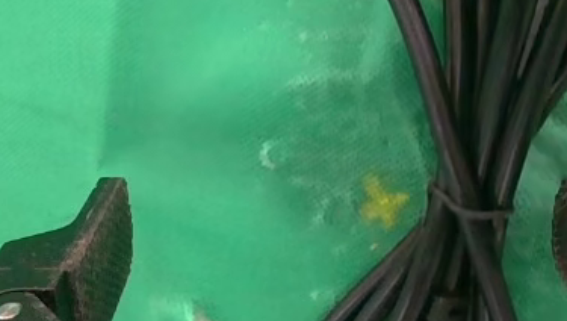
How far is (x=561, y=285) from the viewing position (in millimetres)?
151

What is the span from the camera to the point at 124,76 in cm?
18.0

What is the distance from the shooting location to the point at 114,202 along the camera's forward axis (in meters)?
0.149

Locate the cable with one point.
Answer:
(477, 96)

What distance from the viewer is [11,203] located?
0.205m

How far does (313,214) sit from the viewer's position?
169mm

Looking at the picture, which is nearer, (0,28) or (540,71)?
(540,71)

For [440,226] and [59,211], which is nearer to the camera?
[440,226]

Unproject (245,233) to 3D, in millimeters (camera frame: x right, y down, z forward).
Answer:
(-10, 20, 177)

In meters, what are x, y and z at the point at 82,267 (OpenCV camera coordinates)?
(-0.038, 0.020, 0.125)

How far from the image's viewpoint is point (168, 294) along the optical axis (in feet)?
0.626

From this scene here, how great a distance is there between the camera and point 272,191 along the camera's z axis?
0.171 metres

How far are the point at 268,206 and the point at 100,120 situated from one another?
0.054m

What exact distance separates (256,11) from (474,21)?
5.4 cm

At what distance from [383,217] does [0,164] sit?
11.9 cm

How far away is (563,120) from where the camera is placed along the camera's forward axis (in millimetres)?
142
